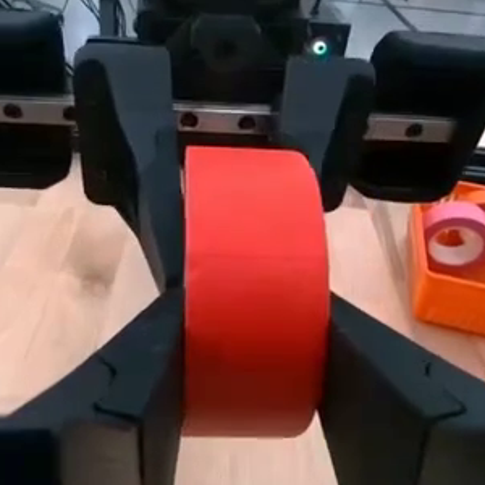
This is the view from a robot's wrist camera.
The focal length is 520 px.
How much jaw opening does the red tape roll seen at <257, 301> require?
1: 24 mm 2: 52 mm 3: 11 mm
1
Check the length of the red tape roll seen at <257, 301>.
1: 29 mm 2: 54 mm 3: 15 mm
2
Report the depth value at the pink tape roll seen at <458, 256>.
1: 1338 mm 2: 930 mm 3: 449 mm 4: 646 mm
3
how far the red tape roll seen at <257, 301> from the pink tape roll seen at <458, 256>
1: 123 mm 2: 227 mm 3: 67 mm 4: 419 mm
4
